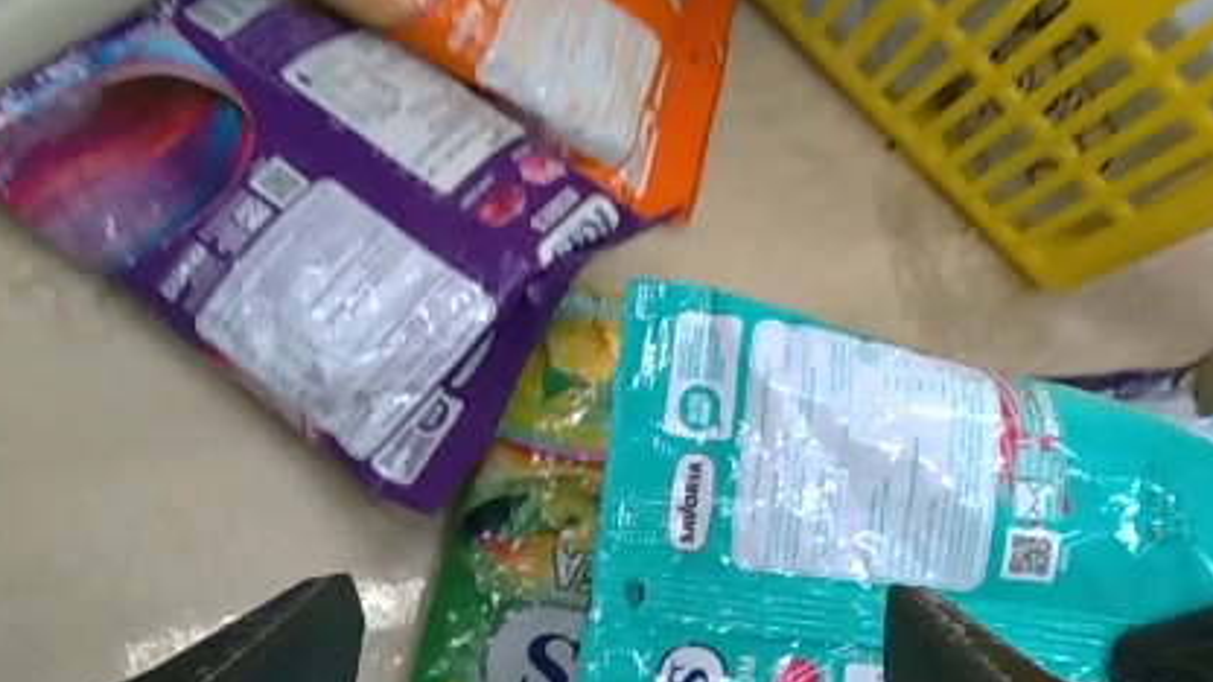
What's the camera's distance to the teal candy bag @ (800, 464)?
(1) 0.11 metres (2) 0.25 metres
2
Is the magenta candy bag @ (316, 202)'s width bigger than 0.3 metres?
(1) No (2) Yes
1
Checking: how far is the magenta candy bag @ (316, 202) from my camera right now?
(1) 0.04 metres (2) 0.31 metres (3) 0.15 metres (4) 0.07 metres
2
